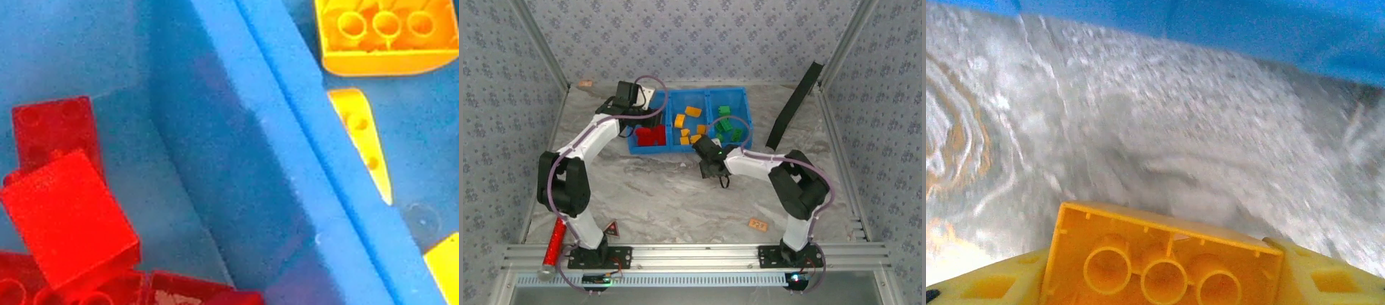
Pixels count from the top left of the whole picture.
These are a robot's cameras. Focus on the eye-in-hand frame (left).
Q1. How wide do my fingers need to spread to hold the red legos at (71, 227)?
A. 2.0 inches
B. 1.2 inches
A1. B

